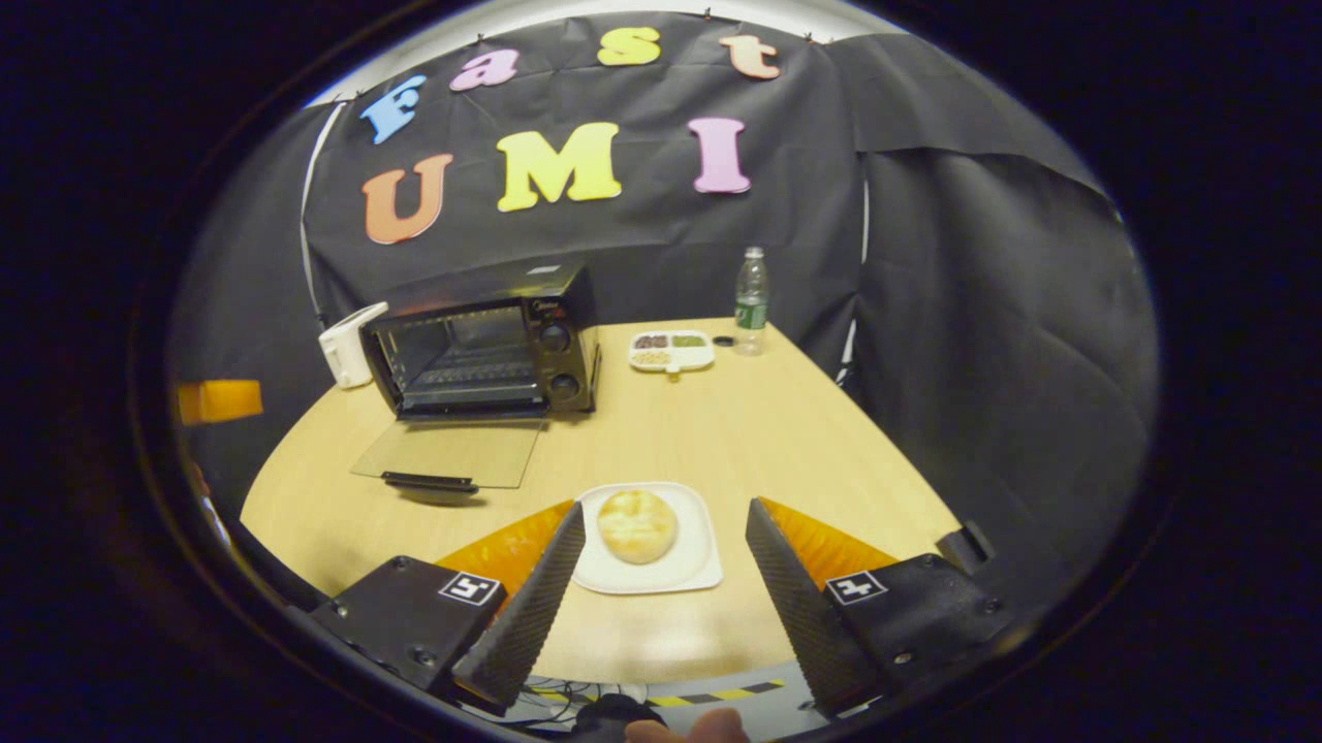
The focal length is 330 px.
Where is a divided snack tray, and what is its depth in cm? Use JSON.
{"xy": [671, 350], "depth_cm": 59.5}
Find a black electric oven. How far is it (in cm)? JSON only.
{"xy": [486, 341], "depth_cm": 59.3}
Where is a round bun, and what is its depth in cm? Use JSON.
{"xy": [637, 524], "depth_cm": 25.6}
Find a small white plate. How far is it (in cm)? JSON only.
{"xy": [702, 547], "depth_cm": 26.6}
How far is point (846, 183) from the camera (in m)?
0.741
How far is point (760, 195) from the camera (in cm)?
79.1
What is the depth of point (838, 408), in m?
0.441
